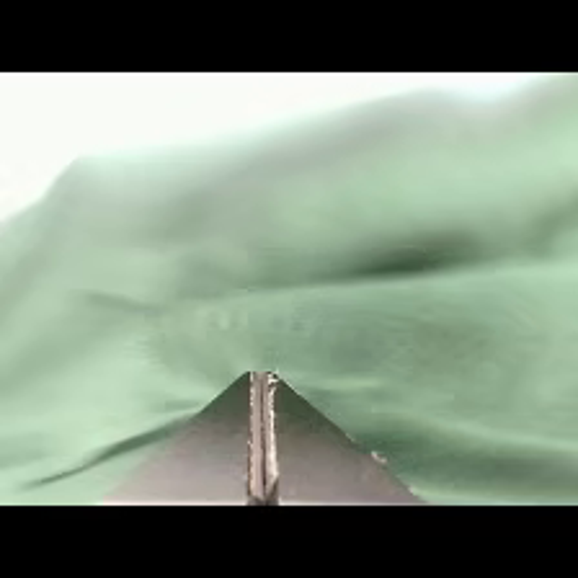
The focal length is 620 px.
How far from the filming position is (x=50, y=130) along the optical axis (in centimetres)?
20.9

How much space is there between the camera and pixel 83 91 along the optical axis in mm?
214

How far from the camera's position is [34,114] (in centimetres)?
20.5
